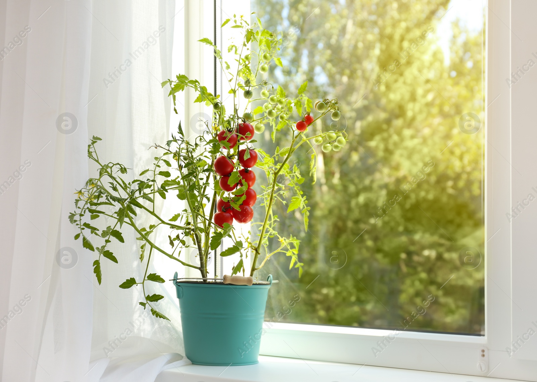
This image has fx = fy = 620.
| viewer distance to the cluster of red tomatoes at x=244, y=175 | 93 cm. |
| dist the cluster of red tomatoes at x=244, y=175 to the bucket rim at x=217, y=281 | 18 cm. |
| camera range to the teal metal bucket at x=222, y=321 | 94 cm. |
